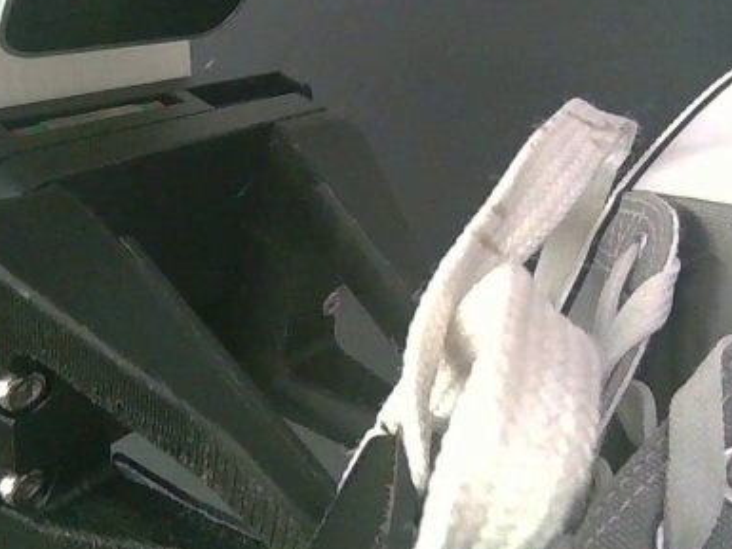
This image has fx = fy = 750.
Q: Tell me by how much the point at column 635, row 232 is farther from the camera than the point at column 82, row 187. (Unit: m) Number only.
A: 0.040
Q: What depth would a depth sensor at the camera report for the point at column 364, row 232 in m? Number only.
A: 0.135
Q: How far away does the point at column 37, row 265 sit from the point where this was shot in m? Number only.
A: 0.102
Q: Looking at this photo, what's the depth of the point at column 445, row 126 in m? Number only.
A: 0.266
